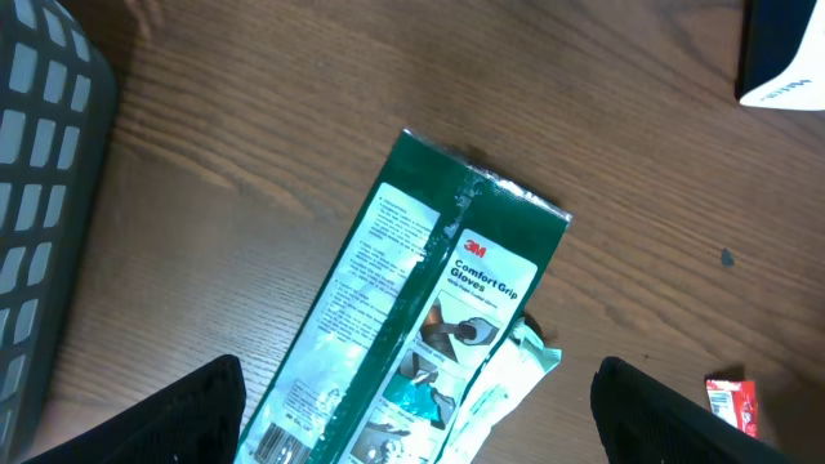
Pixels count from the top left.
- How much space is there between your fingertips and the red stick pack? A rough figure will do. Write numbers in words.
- three hundred seventy-six millimetres
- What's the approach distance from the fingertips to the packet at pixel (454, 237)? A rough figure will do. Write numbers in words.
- one hundred ninety-six millimetres
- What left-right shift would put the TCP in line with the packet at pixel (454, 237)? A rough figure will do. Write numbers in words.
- right twenty-eight millimetres
